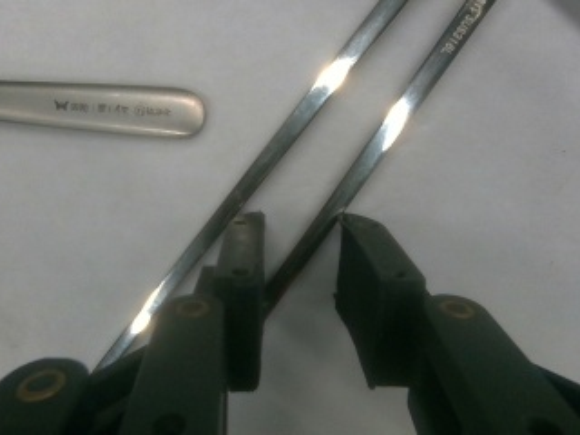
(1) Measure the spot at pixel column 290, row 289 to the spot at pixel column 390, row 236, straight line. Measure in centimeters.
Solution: 3.9
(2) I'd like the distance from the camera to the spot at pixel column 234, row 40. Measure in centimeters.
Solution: 10.5
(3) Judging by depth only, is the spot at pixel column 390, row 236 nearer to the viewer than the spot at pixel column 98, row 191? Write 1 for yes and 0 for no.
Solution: 1
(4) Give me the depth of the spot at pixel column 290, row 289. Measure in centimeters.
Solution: 11.3
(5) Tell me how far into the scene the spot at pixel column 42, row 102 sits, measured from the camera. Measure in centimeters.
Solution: 10.2
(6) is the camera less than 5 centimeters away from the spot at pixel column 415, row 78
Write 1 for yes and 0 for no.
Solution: 0
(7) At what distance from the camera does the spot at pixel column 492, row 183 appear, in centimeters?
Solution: 11.3
